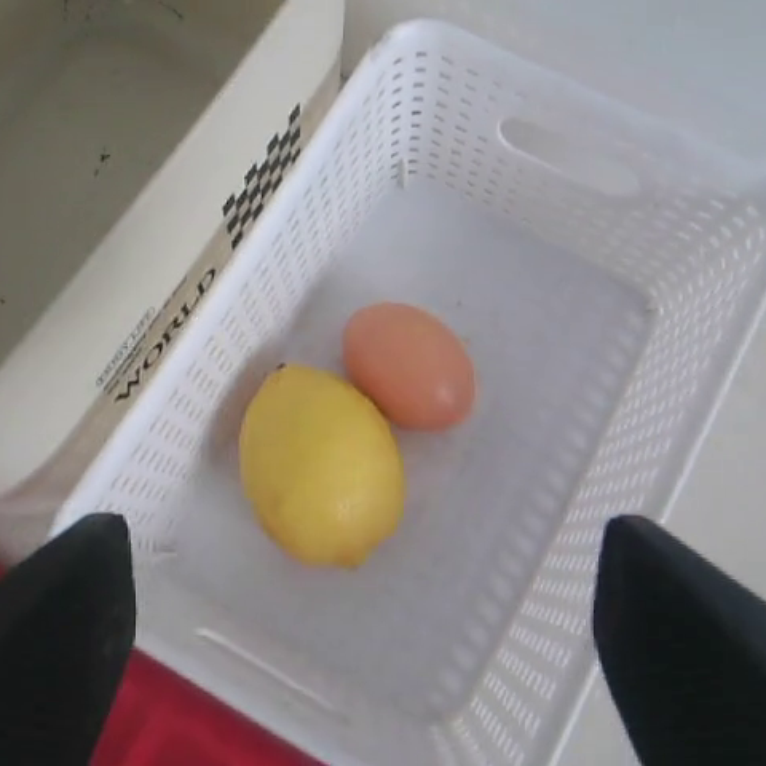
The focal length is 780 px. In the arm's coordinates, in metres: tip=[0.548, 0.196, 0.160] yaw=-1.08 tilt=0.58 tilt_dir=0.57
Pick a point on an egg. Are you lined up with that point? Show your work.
Egg: pixel (406, 359)
Going straight down, the gripper lands at: (376, 546)
Error right in the image ≈ 0.010 m
Error up in the image ≈ 0.065 m
Image right, in the arm's axes = (cos(yaw), sin(yaw)) = (cos(-1.08), sin(-1.08)) = (0.471, -0.882)
Image up, in the arm's axes = (-sin(yaw), cos(yaw)) = (0.882, 0.471)
Move = error right * image right + error up * image up = 0.010 * (0.471, -0.882) + 0.065 * (0.882, 0.471) = (0.062, 0.022) m
Target = tip + move = (0.548, 0.196) + (0.062, 0.022) = (0.610, 0.218) m
Distance to move = sqrt(0.062^2 + 0.022^2) = 0.066 m
Lined up (within 0.02 m)? 0.066 >= 0.02, so no
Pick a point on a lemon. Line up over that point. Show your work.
Lemon: pixel (321, 455)
Going straight down, the gripper lands at: (376, 546)
Error right in the image ≈ -0.018 m
Error up in the image ≈ 0.029 m
Image right, in the arm's axes = (cos(yaw), sin(yaw)) = (cos(-1.08), sin(-1.08)) = (0.471, -0.882)
Image up, in the arm's axes = (-sin(yaw), cos(yaw)) = (0.882, 0.471)
Move = error right * image right + error up * image up = -0.018 * (0.471, -0.882) + 0.029 * (0.882, 0.471) = (0.017, 0.030) m
Target = tip + move = (0.548, 0.196) + (0.017, 0.030) = (0.565, 0.226) m
Distance to move = sqrt(0.017^2 + 0.030^2) = 0.034 m
Lined up to begin with (within 0.02 m)? 0.034 >= 0.02, so no
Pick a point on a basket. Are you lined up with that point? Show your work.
Basket: pixel (600, 254)
Going straight down, the gripper lands at: (376, 546)
Error right in the image ≈ 0.088 m
Error up in the image ≈ 0.115 m
Image right, in the arm's axes = (cos(yaw), sin(yaw)) = (cos(-1.08), sin(-1.08)) = (0.471, -0.882)
Image up, in the arm's axes = (-sin(yaw), cos(yaw)) = (0.882, 0.471)
Move = error right * image right + error up * image up = 0.088 * (0.471, -0.882) + 0.115 * (0.882, 0.471) = (0.143, -0.023) m
Target = tip + move = (0.548, 0.196) + (0.143, -0.023) = (0.691, 0.173) m
Distance to move = sqrt(0.143^2 + (-0.023)^2) = 0.145 m
Lined up (within 0.02 m)? 0.145 >= 0.02, so no
